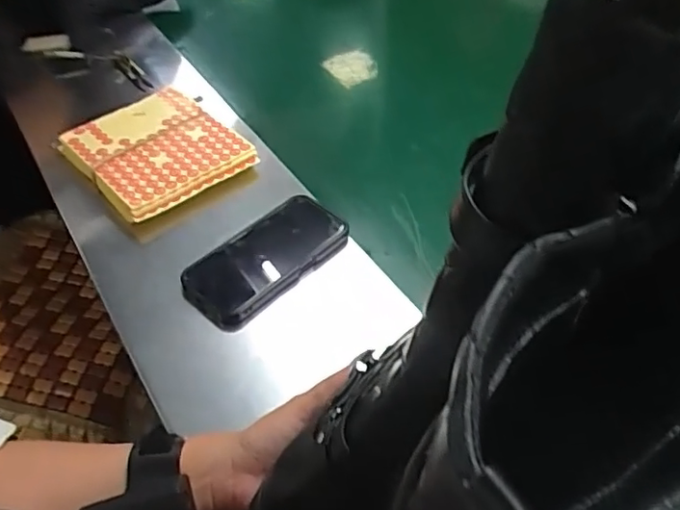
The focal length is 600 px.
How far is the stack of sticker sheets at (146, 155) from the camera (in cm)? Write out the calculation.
Endpoints: (58, 137), (258, 161)
Actual size ~ 22.9 cm
Size in pixels = sqrt((258 - 58)**2 + (161 - 137)**2) = 201 px
Distance = focal length * actual size / size in pixels = 600 * 22.9 / 201 = 68.4 cm
